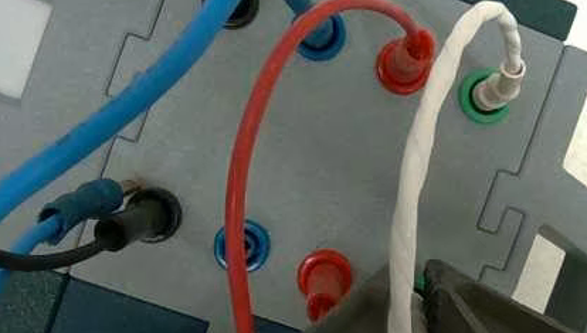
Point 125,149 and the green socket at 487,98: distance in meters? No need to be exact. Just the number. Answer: 0.09
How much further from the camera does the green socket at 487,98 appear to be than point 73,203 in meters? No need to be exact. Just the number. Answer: 0.02
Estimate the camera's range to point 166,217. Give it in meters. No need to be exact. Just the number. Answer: 0.15
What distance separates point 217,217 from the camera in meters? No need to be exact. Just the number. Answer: 0.16
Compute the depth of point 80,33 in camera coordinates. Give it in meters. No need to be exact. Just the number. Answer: 0.16
